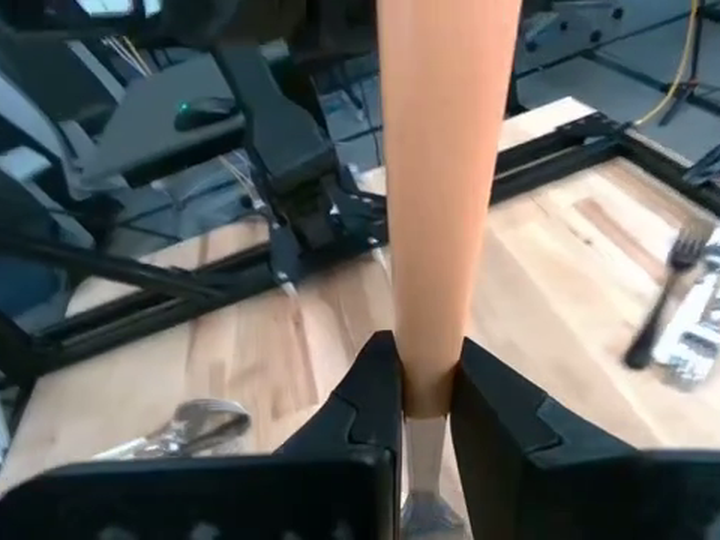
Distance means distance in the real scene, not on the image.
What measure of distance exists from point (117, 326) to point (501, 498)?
0.591 meters

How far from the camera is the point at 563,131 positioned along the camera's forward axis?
1.940 ft

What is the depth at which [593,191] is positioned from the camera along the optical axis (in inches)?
20.50

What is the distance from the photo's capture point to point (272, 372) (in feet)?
1.534

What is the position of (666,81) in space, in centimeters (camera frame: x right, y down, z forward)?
(153.0, -93.9, 231.3)

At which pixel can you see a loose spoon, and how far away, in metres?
[185, 428], 0.441 metres

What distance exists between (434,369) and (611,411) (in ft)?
1.011

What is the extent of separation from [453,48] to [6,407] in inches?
25.92

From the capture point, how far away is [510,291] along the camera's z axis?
45.0 centimetres

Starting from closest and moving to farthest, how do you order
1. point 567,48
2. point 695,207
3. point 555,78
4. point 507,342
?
1. point 507,342
2. point 695,207
3. point 555,78
4. point 567,48

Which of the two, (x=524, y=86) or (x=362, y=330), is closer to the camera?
(x=362, y=330)

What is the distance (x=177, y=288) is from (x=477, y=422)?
52.0 centimetres

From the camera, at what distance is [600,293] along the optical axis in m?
0.415

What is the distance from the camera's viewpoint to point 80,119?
6.208ft

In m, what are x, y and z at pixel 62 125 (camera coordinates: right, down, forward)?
(-1.135, -0.554, 1.911)

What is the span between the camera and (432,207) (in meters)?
0.064

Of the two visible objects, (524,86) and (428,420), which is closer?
(428,420)

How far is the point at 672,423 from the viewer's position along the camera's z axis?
12.33 inches
